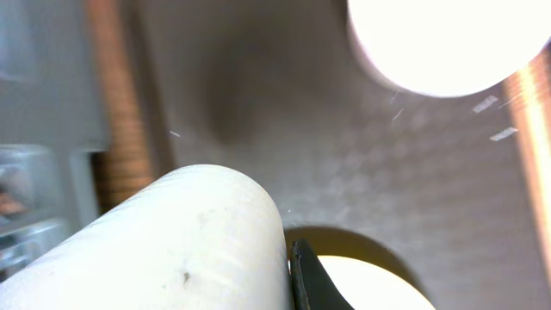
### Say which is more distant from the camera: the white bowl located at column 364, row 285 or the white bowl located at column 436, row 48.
the white bowl located at column 364, row 285

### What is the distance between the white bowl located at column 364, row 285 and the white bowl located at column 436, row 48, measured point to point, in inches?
6.3 inches

